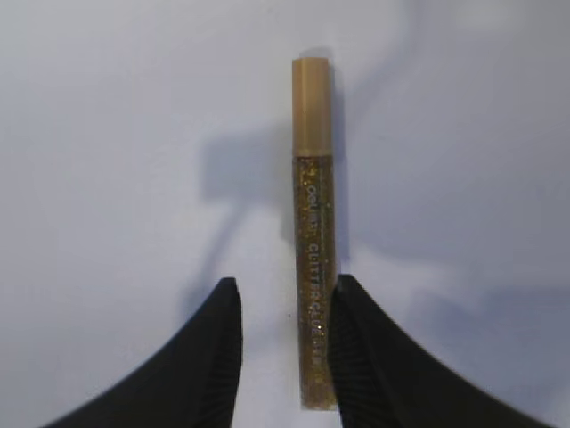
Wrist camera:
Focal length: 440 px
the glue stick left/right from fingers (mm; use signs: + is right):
+11
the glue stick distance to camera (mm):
156
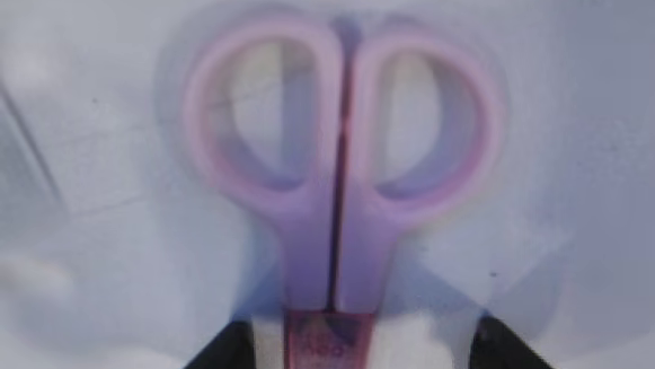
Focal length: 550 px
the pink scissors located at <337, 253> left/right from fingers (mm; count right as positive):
-4
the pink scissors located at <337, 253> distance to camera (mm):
104
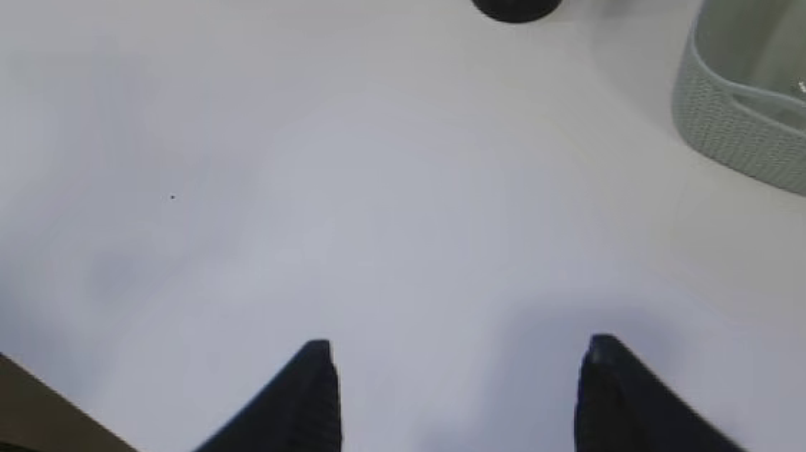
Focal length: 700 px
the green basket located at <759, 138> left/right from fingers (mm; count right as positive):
+195
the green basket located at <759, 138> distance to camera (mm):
438
